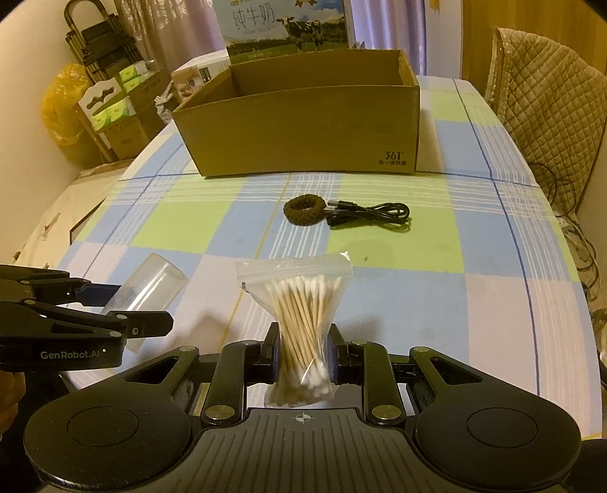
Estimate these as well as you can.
The distance between the camera and the cardboard box located at 304,128 comes out to thirty-three centimetres.
Seen from the camera, the spot at pixel 294,467 lies at a depth of four centimetres.
Between the spot at pixel 345,393 and the spot at pixel 523,299, the more distant from the lens is the spot at pixel 523,299.
